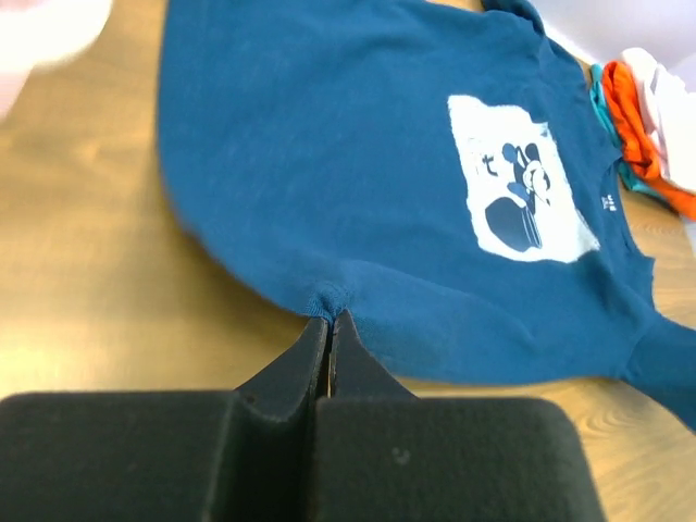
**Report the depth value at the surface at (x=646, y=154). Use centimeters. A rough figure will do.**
About 58 cm.

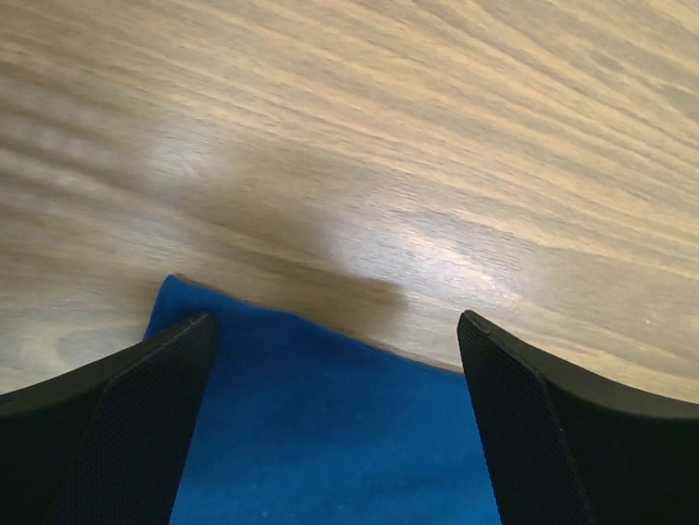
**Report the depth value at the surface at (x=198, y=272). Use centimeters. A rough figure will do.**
About 15 cm.

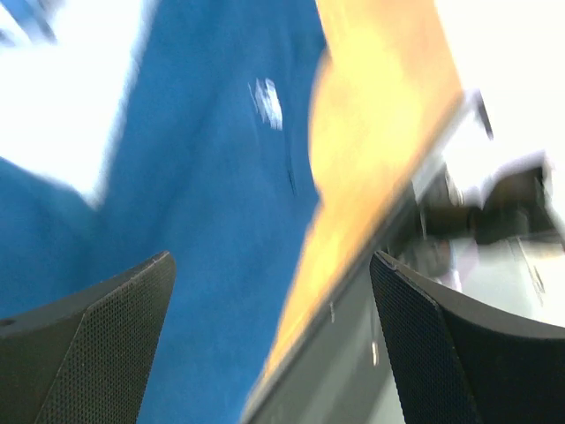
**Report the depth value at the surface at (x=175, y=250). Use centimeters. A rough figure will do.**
About 22 cm.

